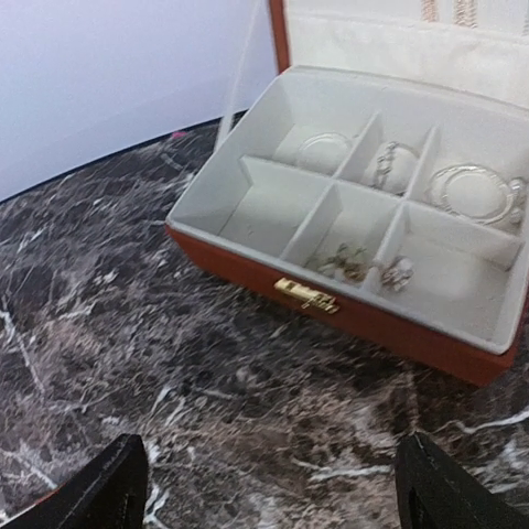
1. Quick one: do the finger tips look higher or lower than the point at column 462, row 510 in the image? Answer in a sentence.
In the image, the finger tips appear higher than the point at column 462, row 510.
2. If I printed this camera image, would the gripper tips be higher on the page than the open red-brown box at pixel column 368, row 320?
No.
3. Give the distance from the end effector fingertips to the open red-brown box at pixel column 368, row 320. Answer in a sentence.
The distance separating the open red-brown box at pixel column 368, row 320 from the fingertips is 5 in.
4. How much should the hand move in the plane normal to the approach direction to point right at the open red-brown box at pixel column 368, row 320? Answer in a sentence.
The in-plane displacement from the gripper axis to the open red-brown box at pixel column 368, row 320 amounts to 2 in to the right and 1 in down.
